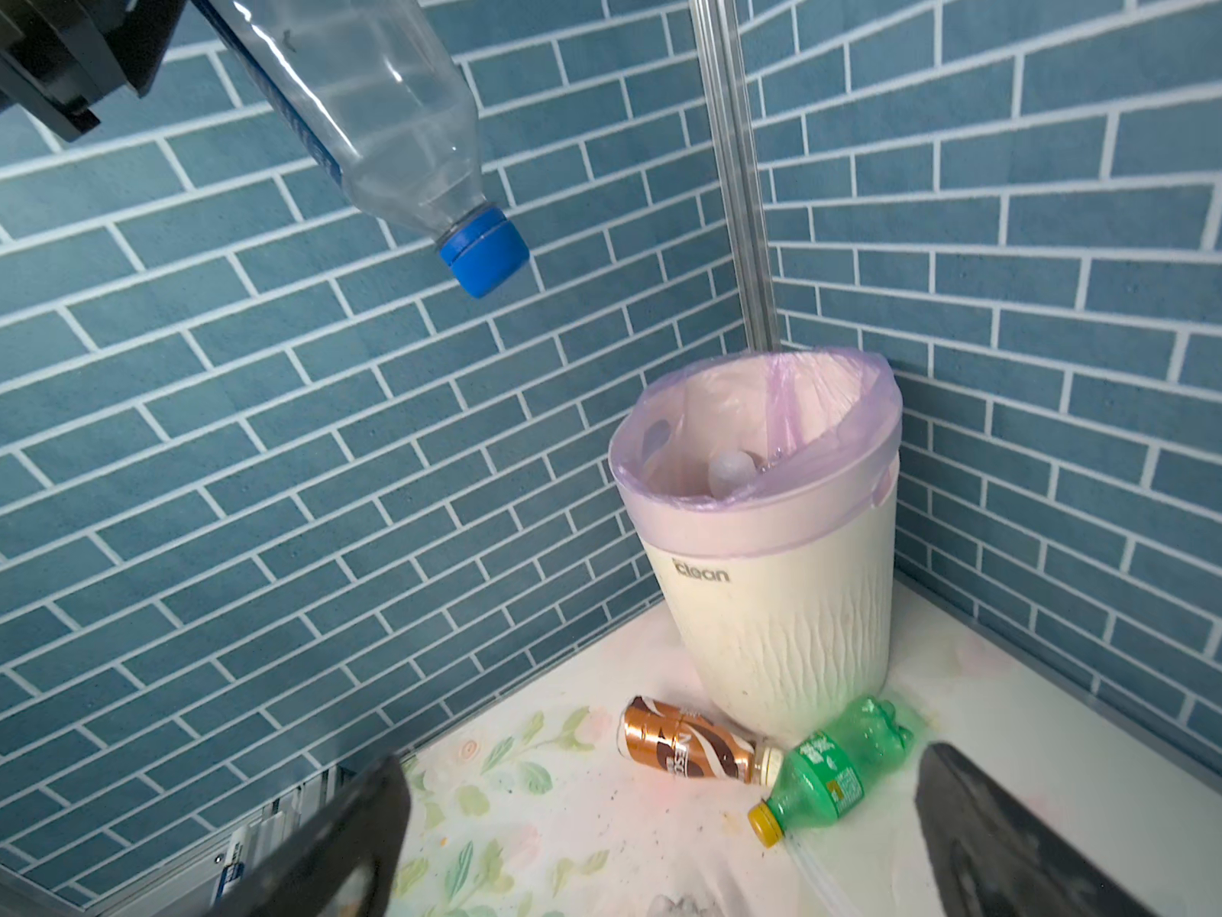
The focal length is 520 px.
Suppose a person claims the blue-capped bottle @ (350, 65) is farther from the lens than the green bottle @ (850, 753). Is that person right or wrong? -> Wrong
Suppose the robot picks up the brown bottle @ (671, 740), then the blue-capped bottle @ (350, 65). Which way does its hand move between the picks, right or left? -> Left
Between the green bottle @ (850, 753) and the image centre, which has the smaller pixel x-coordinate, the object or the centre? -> The centre
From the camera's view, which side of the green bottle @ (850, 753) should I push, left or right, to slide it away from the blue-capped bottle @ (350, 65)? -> Left
